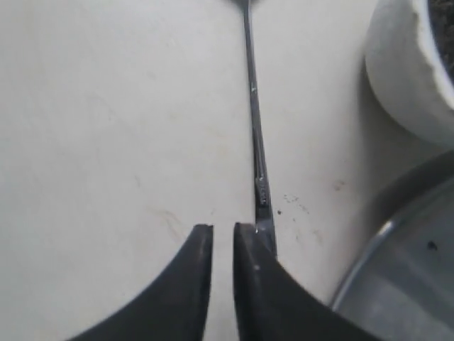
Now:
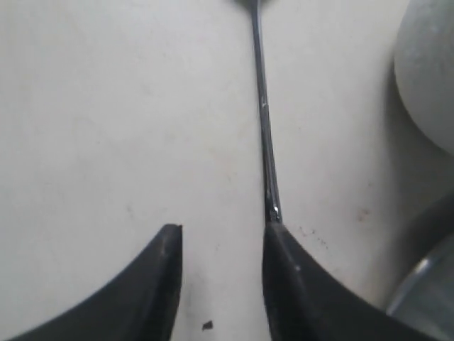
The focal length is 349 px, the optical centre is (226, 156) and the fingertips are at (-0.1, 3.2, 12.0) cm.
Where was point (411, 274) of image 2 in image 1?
[376, 235]
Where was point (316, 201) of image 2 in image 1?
[299, 173]
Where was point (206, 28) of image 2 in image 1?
[204, 22]
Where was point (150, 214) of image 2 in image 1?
[155, 183]
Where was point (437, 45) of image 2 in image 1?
[394, 39]
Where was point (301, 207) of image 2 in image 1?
[286, 177]
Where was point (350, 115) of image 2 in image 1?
[328, 100]
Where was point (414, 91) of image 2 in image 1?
[380, 77]
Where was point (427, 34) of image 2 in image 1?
[386, 30]
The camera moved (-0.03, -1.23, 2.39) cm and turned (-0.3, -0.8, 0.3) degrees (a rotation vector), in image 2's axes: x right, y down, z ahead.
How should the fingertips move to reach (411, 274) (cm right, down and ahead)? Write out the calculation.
Match in image 1: (376, 235)
Lens distortion: small
Without the rotation = (376, 235) rotated by (0.3, 0.8, -0.3) degrees = (382, 233)
Parallax in y = 233 - 274 = -41 px
Pixels from centre = 233 - 156 = 77 px
Depth = (focal length · move down - pixels from centre · move ahead) / parallax = (349 · (-1.23) - 77 · 2.39) / (-41) = (-429.27 - 184.03) / (-41) = -613.3 / (-41) = 15.0 cm
Right of the camera = (x - centre x) · depth / focal length = (411 - 226) · 15.0 / 349 = 8.0 cm
Down from the camera = (y - centre y) · depth / focal length = (274 - 156) · 15.0 / 349 = 5.1 cm
Offset = (right, down, depth) - fingertips = (8.0, 5.1, 15.0) - (-0.1, 3.2, 12.0) = (8.1, 1.9, 3.0) cm
Between the fingers? no
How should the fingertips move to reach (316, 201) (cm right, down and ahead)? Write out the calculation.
Match in image 1: (299, 173)
Lens distortion: small
Without the rotation = (299, 173) rotated by (0.3, 0.8, -0.3) degrees = (304, 171)
Parallax in y = 171 - 201 = -30 px
Pixels from centre = 171 - 156 = 15 px
Depth = (focal length · move down - pixels from centre · move ahead) / parallax = (349 · (-1.23) - 15 · 2.39) / (-30) = (-429.27 - 35.85) / (-30) = -465.12 / (-30) = 15.5 cm
Right of the camera = (x - centre x) · depth / focal length = (316 - 226) · 15.5 / 349 = 4.0 cm
Down from the camera = (y - centre y) · depth / focal length = (201 - 156) · 15.5 / 349 = 2.0 cm
Offset = (right, down, depth) - fingertips = (4.0, 2.0, 15.5) - (-0.1, 3.2, 12.0) = (4.1, -1.2, 3.5) cm
Between the fingers? no
